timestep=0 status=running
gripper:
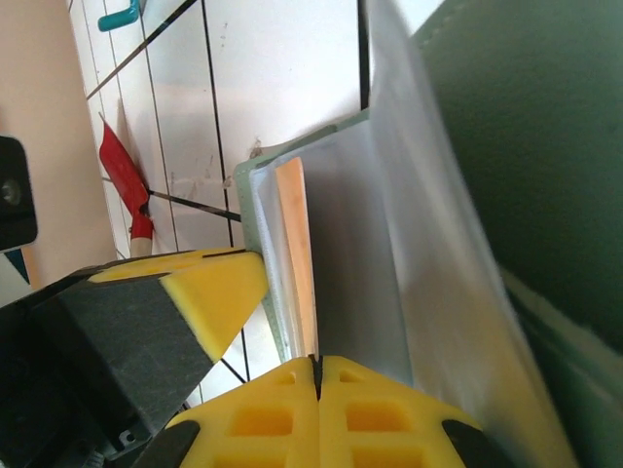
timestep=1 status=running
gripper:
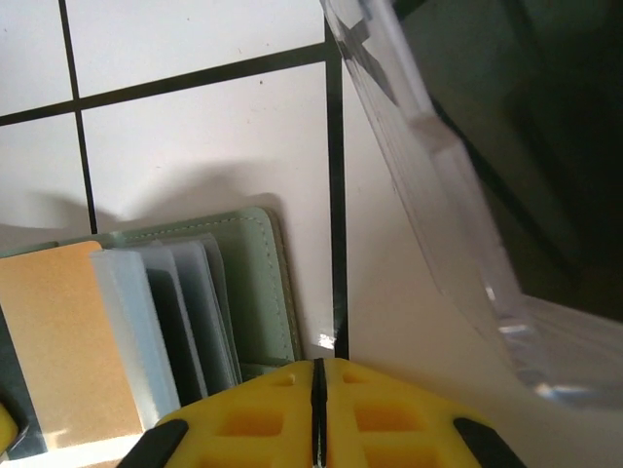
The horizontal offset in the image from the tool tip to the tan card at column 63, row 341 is 0.084m to the left.
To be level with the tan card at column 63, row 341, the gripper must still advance 0.029m.
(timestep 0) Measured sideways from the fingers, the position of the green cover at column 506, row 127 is 0.035m to the right.
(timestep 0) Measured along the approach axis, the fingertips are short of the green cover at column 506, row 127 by 0.007m.
